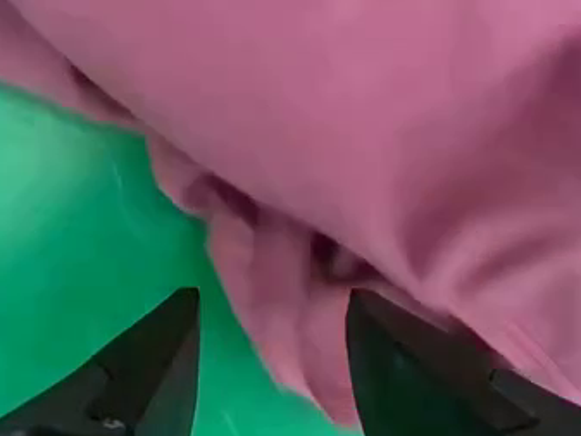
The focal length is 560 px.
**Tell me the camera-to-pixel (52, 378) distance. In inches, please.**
roughly 5.0 inches

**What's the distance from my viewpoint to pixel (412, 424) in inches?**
roughly 3.1 inches

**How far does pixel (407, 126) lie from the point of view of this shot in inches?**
roughly 5.8 inches

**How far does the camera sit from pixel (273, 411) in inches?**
roughly 5.8 inches

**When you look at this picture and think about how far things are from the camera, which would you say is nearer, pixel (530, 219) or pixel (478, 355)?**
pixel (478, 355)

